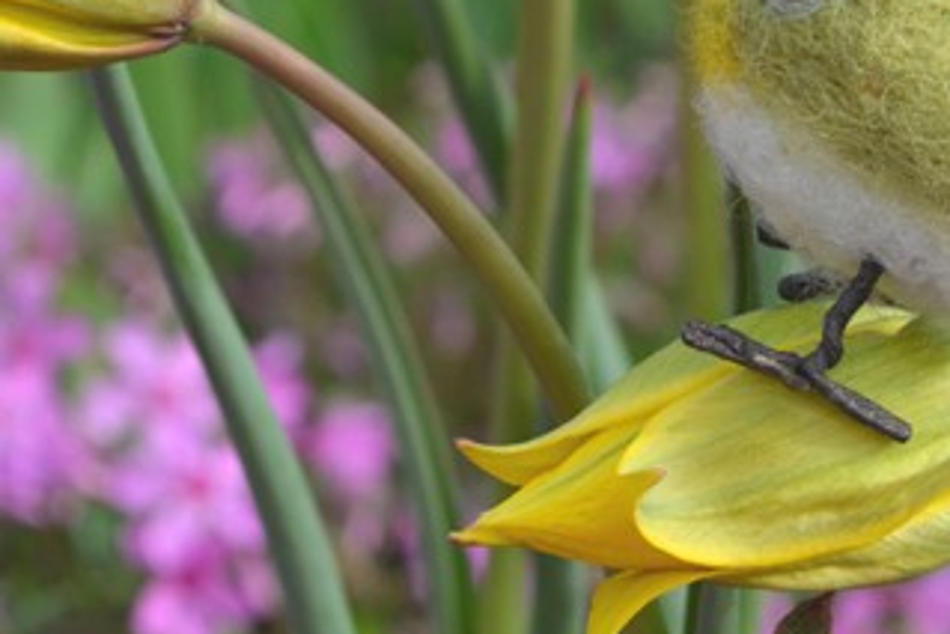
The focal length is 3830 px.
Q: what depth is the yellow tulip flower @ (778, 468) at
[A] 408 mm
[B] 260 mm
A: [B]
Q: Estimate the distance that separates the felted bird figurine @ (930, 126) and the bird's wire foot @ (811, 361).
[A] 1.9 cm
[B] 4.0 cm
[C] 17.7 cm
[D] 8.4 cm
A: [A]
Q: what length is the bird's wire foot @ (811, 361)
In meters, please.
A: 0.017 m
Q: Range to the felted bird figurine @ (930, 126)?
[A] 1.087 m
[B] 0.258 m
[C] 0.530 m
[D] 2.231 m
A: [B]
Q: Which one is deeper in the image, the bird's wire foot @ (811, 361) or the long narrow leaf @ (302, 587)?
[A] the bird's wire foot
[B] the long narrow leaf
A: [B]
